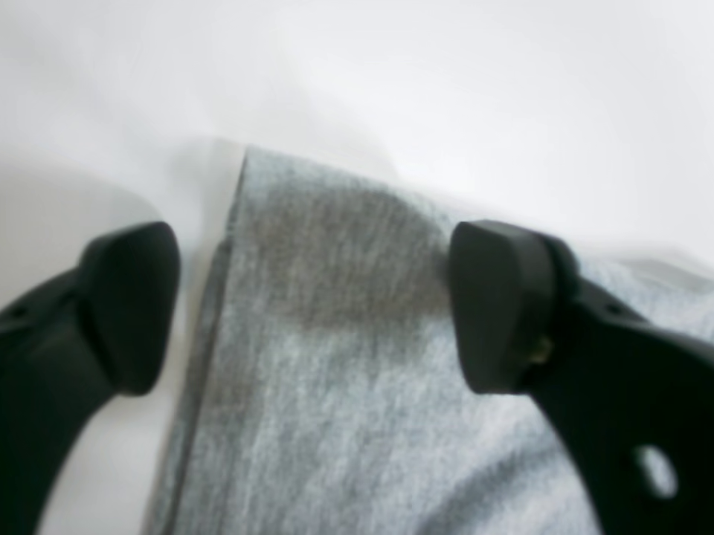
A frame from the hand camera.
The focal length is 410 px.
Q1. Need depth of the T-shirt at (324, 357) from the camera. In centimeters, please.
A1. 13.1 centimeters.

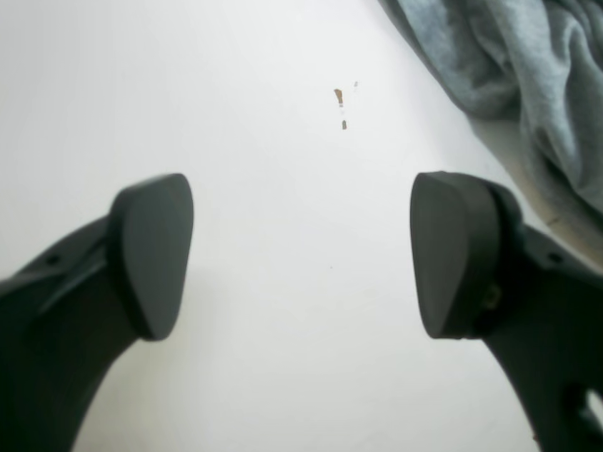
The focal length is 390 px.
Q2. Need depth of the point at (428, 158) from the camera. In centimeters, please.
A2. 20.2 centimeters.

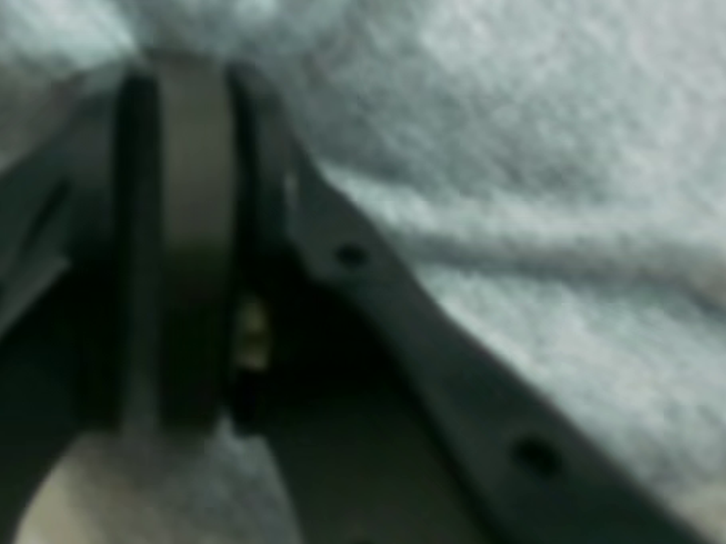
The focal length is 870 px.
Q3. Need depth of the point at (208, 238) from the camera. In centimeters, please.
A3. 9.3 centimeters.

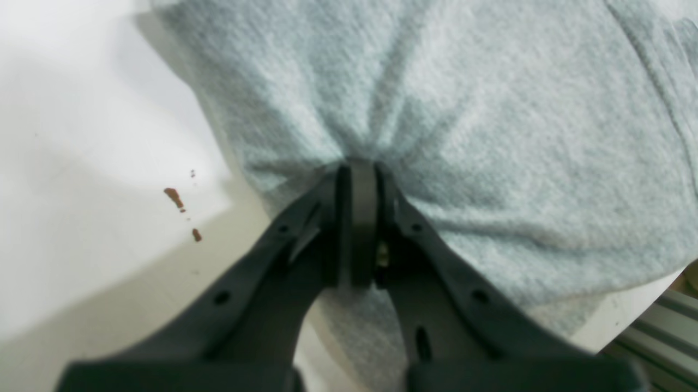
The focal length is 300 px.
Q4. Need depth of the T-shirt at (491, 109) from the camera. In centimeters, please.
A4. 13.6 centimeters.

